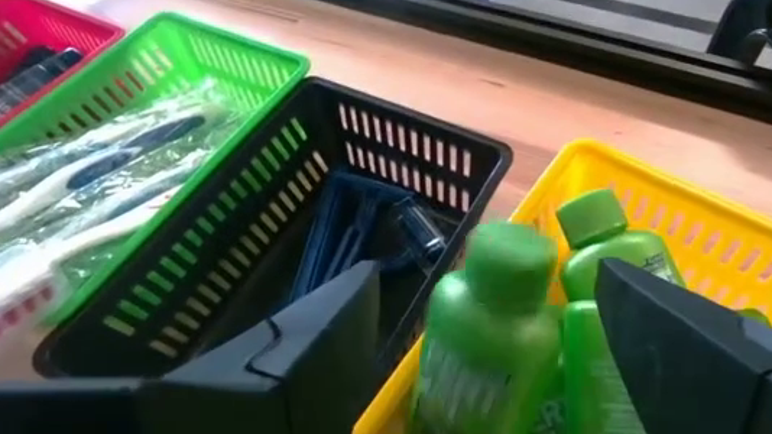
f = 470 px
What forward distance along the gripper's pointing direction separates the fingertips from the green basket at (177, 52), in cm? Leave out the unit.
18.6
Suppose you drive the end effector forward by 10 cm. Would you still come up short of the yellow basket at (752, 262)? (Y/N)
N
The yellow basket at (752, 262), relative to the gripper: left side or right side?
right
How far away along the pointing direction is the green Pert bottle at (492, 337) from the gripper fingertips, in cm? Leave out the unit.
0.8
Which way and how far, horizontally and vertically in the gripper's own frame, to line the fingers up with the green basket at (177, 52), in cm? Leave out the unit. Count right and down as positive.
[-17.1, -3.9]
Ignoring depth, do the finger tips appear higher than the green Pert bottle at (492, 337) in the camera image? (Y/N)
Y
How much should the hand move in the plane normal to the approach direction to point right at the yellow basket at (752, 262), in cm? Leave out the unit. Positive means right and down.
[9.4, 2.3]
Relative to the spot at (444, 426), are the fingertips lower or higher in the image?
higher
